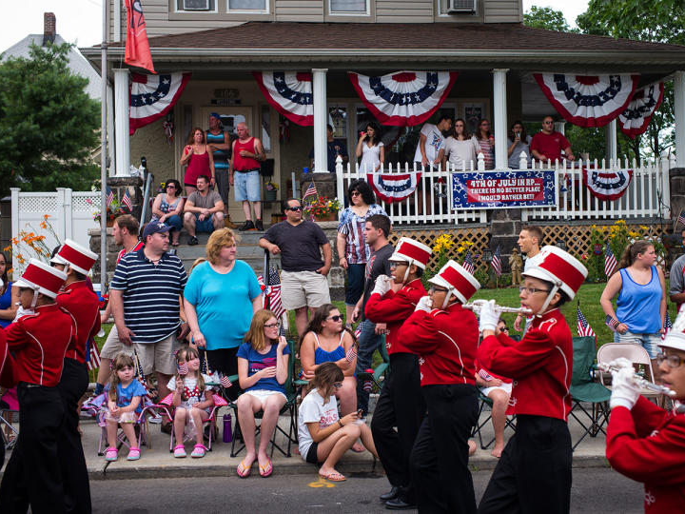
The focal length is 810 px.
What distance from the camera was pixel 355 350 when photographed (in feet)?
25.8

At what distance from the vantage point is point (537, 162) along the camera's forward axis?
1642 centimetres

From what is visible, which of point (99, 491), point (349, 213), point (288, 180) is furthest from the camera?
point (288, 180)

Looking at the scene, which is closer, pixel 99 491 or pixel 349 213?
pixel 99 491

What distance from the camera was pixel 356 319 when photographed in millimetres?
8884

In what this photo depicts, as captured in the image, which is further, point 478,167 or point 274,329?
point 478,167

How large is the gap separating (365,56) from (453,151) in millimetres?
2493

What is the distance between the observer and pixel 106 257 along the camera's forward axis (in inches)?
504

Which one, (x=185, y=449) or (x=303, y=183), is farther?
(x=303, y=183)

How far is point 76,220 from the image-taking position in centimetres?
1796

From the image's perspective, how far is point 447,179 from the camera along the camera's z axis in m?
15.6

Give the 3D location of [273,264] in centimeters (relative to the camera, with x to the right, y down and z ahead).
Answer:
(-116, 12, 1376)

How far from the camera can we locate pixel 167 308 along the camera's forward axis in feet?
26.4

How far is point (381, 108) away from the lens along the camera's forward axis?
16.0 m

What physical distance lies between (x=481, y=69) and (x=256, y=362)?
34.7 feet

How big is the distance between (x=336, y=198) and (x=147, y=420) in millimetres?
7835

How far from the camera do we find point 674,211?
15952mm

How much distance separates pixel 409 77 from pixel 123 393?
10.1 metres

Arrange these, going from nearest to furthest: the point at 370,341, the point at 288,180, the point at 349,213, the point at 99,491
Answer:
the point at 99,491 < the point at 370,341 < the point at 349,213 < the point at 288,180

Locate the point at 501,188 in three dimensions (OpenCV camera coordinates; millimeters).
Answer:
(3070, -1311, 15538)

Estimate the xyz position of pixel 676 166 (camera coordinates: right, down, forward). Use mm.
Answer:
(6796, -1848, 16257)

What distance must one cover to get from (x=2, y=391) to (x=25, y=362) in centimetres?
378

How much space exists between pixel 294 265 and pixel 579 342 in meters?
3.60
